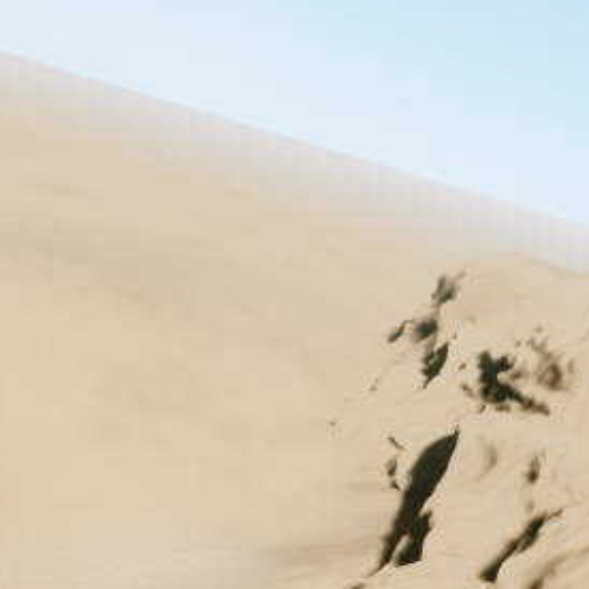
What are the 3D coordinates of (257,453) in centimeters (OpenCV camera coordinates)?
(-181, 997, 4638)

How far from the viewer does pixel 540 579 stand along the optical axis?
24.6 metres

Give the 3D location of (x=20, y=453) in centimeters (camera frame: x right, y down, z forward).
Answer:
(-1282, 755, 3807)

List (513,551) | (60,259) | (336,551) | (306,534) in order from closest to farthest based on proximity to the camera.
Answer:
(513,551) → (336,551) → (306,534) → (60,259)

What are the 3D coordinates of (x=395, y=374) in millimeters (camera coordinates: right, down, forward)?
(9804, 7274, 63322)

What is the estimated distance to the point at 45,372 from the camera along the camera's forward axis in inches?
1720

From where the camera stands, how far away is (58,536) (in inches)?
1386

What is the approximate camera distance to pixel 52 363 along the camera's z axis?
147 ft

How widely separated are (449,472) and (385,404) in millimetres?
16840

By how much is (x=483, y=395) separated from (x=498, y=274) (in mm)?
22741

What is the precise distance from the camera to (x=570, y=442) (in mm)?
36583

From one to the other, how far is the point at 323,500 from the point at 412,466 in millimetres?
6913

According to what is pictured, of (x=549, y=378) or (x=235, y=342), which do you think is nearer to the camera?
(x=549, y=378)

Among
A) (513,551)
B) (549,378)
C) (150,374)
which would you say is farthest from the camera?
(150,374)

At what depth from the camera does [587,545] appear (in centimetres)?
2478

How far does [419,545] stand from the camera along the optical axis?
1328 inches

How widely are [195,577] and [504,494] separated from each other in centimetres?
1498

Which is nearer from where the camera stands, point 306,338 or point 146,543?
point 146,543

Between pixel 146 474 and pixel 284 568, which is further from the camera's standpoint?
pixel 146 474

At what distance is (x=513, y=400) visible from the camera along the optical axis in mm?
45672

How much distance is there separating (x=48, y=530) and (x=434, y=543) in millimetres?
17585

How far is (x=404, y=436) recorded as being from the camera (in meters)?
49.7

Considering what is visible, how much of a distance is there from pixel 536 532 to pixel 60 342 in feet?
102
